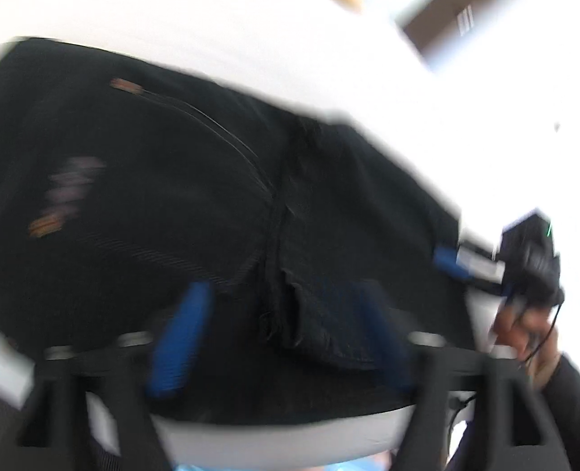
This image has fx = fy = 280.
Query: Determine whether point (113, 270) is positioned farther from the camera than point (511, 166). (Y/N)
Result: N
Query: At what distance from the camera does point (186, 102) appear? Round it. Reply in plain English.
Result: I'd say 24 cm.
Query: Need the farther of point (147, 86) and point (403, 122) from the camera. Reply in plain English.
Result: Point (403, 122) sits farther back.
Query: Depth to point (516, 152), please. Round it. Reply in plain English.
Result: Maybe 119 cm.
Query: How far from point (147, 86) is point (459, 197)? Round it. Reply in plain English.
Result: Straight line: 58 cm.
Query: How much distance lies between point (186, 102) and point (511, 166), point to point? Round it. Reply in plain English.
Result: Close to 171 cm.
